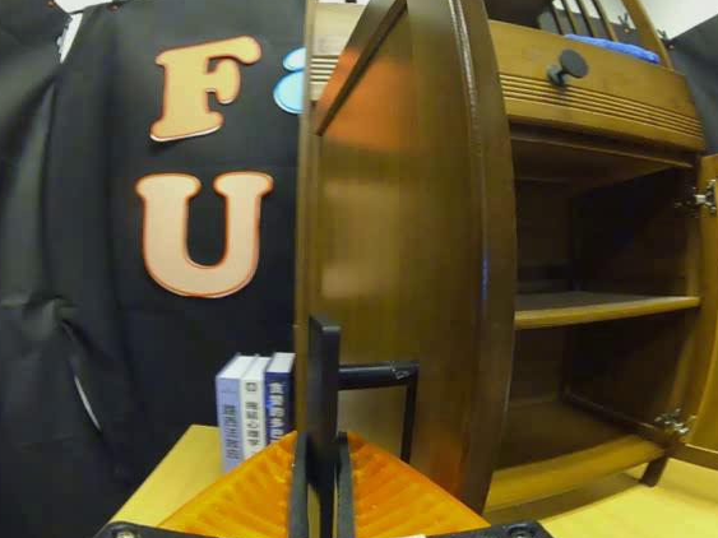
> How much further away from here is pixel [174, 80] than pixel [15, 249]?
About 17.8cm.
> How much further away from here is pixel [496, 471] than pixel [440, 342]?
About 40.5cm.
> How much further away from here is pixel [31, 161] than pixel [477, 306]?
About 54.2cm.
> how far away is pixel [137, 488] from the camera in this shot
About 84.7cm.
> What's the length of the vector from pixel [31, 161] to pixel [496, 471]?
About 113.2cm.
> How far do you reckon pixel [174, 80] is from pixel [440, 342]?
About 96.6cm.
